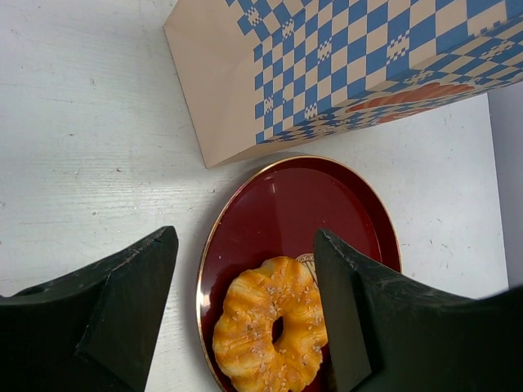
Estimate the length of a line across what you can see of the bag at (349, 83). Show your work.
Actual span: about 26.2 cm
Opposite edges: (181, 83), (511, 83)
Apparent span = 511 - 181 = 330 px
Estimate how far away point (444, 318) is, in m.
0.047
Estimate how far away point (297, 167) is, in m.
0.392
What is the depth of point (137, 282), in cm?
10.1
